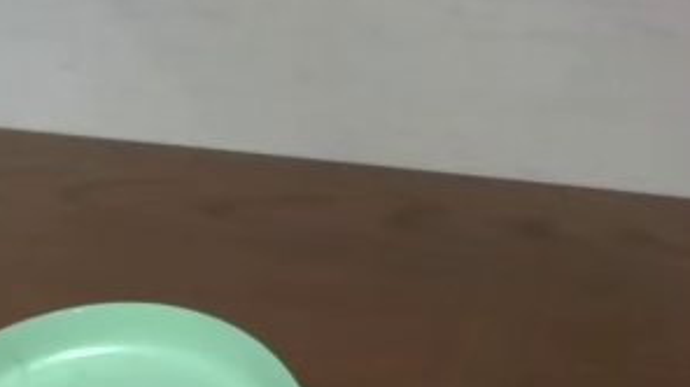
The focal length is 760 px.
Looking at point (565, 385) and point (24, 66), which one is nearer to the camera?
point (565, 385)

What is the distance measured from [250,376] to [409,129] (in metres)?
0.325

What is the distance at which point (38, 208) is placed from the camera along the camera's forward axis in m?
0.509

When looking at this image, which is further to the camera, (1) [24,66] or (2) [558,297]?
(1) [24,66]

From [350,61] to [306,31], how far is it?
0.039m

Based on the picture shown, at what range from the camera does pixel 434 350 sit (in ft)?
1.322

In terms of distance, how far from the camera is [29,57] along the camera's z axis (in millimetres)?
595

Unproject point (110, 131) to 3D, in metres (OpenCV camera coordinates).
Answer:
(-0.195, -0.051, 0.616)

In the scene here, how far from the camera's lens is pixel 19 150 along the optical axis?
0.595 m

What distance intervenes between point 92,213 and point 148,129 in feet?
0.401

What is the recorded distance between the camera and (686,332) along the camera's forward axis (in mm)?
440

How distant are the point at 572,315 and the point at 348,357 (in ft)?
0.456

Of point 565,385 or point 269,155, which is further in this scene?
point 269,155

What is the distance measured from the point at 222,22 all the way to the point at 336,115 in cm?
11.0

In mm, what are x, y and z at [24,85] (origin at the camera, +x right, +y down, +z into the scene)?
(-264, -89, 606)

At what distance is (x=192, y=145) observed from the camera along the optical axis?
2.012 feet

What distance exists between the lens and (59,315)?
1.035 ft

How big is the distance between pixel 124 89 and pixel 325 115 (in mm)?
162

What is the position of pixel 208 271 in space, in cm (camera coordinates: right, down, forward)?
(-8.4, 4.8, 45.6)

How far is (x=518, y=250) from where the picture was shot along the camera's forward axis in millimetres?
509

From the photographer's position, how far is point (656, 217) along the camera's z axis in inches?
22.26
